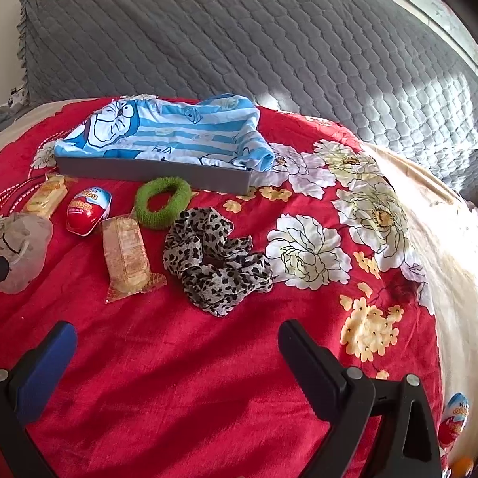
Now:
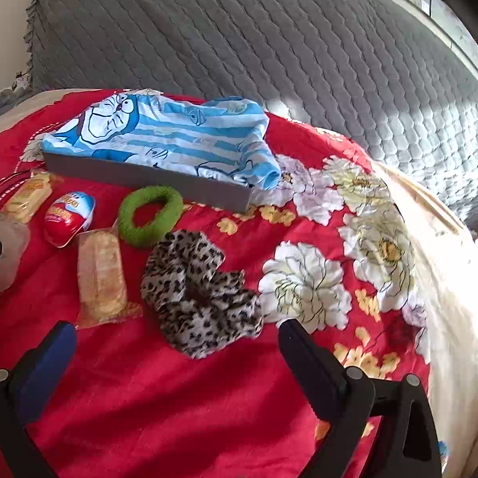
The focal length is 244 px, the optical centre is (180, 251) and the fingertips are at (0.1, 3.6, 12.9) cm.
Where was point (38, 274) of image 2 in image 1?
[64, 261]
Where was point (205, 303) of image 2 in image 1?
[221, 265]
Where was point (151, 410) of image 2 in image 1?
[182, 366]
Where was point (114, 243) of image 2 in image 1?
[135, 225]
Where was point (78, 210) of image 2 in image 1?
[98, 202]
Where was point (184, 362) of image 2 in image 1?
[208, 320]
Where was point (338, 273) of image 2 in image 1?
[336, 238]
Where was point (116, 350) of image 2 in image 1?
[146, 316]
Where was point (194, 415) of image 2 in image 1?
[222, 367]
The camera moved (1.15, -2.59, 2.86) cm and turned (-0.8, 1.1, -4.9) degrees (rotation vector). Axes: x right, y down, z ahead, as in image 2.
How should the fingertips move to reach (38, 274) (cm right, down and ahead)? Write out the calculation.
Match in image 1: (64, 261)
Lens distortion: too large to triangulate
Depth by eye ≈ 20.9 cm
Right of the camera ≈ -13.9 cm
Down from the camera ≈ 2.3 cm
From the fingertips = (right, down, depth) - fingertips = (-13.9, 2.3, 20.9) - (0.1, 3.6, 12.9) = (-14.0, -1.3, 8.0) cm
Would the fingertips close on that exact spot? no
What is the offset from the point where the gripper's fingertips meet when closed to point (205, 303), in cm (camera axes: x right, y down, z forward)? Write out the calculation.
Match in image 1: (221, 265)
Lens distortion: small
Without the rotation = (221, 265) rotated by (0.8, -1.1, 4.9) degrees = (215, 265)
Parallax in y = 265 - 303 = -38 px
Pixels from centre = 265 - 251 = 14 px
Depth = (focal length * move down - pixels from centre * move ahead) / parallax = (244 * (-2.59) - 14 * 2.86) / (-38) = (-631.96 - 40.04) / (-38) = -672 / (-38) = 17.7 cm
Right of the camera ≈ 1.9 cm
Down from the camera ≈ 3.9 cm
From the fingertips = (right, down, depth) - fingertips = (1.9, 3.9, 17.7) - (0.1, 3.6, 12.9) = (1.8, 0.3, 4.8) cm
Would the fingertips close on that exact spot? no
